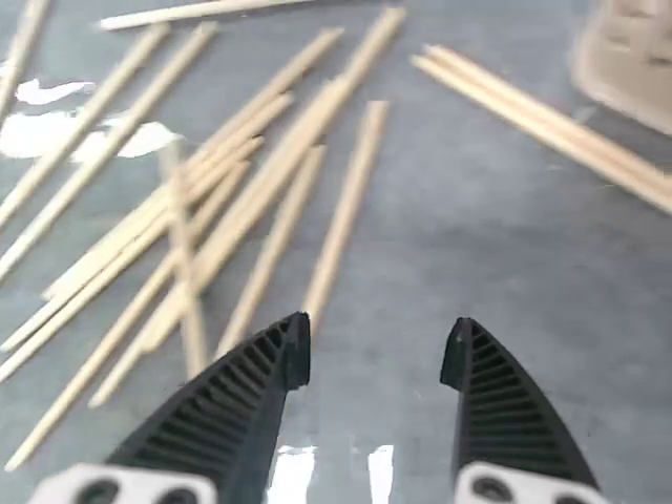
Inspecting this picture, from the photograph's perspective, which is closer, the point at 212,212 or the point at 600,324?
the point at 600,324

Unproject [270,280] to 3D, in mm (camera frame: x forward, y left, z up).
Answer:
(218, 28, -16)

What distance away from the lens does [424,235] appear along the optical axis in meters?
0.202

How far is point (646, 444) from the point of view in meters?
0.173

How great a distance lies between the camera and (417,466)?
0.193 metres

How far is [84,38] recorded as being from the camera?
26.0 centimetres

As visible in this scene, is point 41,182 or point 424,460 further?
point 41,182

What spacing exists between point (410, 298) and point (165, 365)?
0.120m

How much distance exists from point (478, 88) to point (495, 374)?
0.136 meters

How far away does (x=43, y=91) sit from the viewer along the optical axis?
10.40 inches

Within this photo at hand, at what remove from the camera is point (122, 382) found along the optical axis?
0.233 meters

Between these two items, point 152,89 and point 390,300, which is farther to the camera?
point 152,89

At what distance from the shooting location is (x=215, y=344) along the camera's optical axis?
0.222 meters

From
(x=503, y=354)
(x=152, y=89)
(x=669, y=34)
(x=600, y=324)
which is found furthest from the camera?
(x=152, y=89)

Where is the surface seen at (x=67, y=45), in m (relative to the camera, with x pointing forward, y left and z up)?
(0.263, 0.145, 0.111)

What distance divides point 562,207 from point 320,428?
0.135 m

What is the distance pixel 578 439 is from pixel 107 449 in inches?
8.21

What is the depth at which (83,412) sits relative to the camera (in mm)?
237

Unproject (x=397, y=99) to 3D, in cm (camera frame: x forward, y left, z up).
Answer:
(21.1, -2.9, 6.5)

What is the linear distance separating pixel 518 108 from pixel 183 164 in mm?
155

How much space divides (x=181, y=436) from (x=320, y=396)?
0.411 ft

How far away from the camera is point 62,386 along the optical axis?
0.794ft

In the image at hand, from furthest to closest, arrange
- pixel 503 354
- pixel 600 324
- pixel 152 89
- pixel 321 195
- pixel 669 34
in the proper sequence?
pixel 152 89 > pixel 321 195 > pixel 600 324 > pixel 669 34 > pixel 503 354
